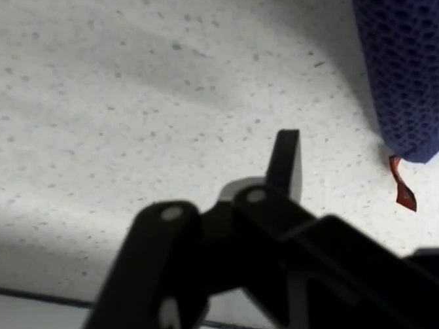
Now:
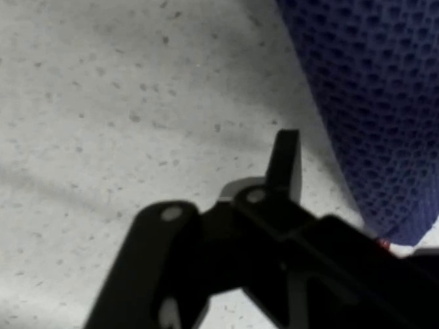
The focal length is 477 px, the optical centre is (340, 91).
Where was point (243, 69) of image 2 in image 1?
[287, 3]
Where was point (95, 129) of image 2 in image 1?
[136, 56]
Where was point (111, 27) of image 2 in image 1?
out of view
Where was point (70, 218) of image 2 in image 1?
[104, 136]
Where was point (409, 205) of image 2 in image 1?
[430, 130]
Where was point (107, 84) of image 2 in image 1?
[151, 14]
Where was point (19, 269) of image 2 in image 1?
[51, 182]
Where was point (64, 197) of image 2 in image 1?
[99, 118]
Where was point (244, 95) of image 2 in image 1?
[285, 27]
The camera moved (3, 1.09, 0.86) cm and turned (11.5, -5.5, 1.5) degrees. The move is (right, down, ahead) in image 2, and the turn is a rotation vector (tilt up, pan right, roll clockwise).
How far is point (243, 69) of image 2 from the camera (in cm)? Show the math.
Match in image 1: (287, 3)
Lens distortion: small
Corrected for the turn = (287, 3) rotated by (-11.5, 5.5, -1.5) degrees = (333, 101)
Disparity in x = 333 - 243 = 90 px
Pixels from centre = 333 - 340 = -7 px
Depth = (focal length * move right - pixels from centre * move ahead) / disparity = (477 * 3 - (-7) * 0.86) / 90 = (1431 - (-6.02)) / 90 = 1437.02 / 90 = 16.0 cm
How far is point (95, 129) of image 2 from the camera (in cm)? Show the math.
Match in image 1: (136, 56)
Lens distortion: small
Corrected for the turn = (136, 56) rotated by (-11.5, 5.5, -1.5) degrees = (188, 156)
Disparity in x = 188 - 95 = 93 px
Pixels from centre = 188 - 340 = -152 px
Depth = (focal length * move right - pixels from centre * move ahead) / disparity = (477 * 3 - (-152) * 0.86) / 93 = (1431 - (-130.72)) / 93 = 1561.72 / 93 = 16.8 cm
